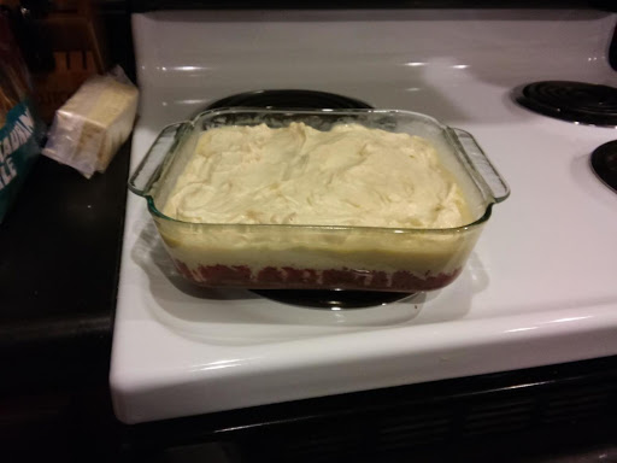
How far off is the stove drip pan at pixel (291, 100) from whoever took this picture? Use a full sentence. Seen from the camera, the stove drip pan at pixel (291, 100) lies at a depth of 83.6 cm.
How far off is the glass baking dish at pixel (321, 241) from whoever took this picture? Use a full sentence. Seen from the camera, the glass baking dish at pixel (321, 241) lies at a depth of 51.4 cm.
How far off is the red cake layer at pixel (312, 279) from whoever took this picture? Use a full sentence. Seen from the camera, the red cake layer at pixel (312, 279) lies at a depth of 53.8 cm.
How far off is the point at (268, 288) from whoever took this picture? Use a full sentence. Seen from the camera, the point at (268, 288) lies at a depth of 54.5 cm.
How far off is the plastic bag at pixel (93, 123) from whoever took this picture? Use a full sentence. Seen from the camera, the plastic bag at pixel (93, 123) lies at a depth of 68.5 cm.
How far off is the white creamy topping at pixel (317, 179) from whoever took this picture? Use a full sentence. Seen from the camera, the white creamy topping at pixel (317, 179) lies at a depth of 59.8 cm.
